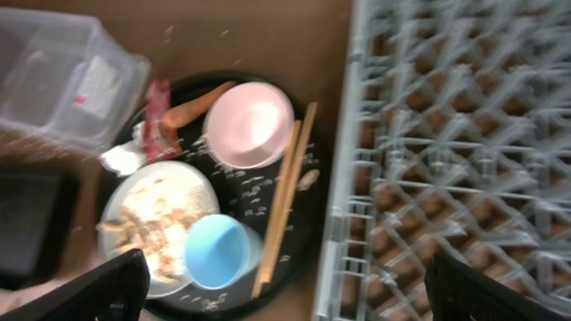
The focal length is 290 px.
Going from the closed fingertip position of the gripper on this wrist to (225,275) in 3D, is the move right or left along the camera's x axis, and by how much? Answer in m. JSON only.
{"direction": "left", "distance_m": 0.063}

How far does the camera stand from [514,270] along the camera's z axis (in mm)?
302

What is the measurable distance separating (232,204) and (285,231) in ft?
0.278

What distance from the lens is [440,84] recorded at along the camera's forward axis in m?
0.376

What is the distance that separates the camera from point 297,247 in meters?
0.369

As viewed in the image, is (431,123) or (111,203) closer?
(431,123)

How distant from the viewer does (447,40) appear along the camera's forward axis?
0.382 m

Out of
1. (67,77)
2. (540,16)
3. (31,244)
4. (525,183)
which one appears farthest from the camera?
(67,77)

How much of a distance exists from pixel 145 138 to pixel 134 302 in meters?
0.406

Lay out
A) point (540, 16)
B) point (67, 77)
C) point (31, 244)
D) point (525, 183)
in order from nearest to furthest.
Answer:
point (525, 183) → point (540, 16) → point (31, 244) → point (67, 77)

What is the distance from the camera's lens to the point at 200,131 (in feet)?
1.485

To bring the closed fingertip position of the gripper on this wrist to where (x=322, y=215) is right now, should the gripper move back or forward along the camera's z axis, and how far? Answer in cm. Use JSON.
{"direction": "forward", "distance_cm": 27.1}

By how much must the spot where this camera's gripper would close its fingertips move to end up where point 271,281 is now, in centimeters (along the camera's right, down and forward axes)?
(-1.4, 11.9, 27.0)

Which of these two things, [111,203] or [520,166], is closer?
[520,166]

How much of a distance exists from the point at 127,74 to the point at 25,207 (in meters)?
0.290

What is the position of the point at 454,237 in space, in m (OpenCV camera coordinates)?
(0.195, 0.089, 0.327)

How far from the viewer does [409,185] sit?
0.348 metres

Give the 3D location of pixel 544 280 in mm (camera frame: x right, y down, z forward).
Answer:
(265, 123, 291)

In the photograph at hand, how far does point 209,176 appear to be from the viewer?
1.404ft

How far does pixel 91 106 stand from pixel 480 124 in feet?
1.787

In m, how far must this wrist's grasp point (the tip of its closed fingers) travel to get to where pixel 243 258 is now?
0.260

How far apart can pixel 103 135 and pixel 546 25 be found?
64.7 cm

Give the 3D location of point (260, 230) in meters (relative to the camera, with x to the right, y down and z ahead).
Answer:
(-0.029, 0.095, 0.388)

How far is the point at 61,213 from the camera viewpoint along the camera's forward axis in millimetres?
452

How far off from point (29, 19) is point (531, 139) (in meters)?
0.760

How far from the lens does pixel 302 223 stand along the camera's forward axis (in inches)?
14.81

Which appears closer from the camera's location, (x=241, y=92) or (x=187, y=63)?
(x=241, y=92)
